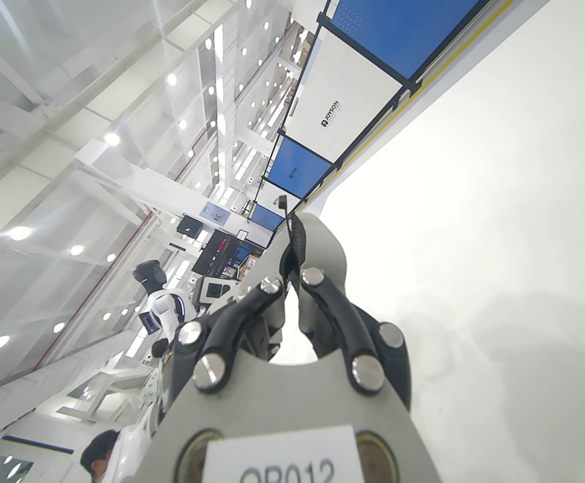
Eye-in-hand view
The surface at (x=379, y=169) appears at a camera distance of 447 mm.
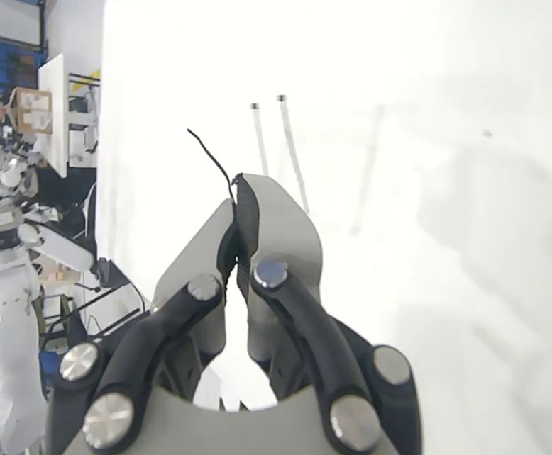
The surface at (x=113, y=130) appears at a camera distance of 632 mm.
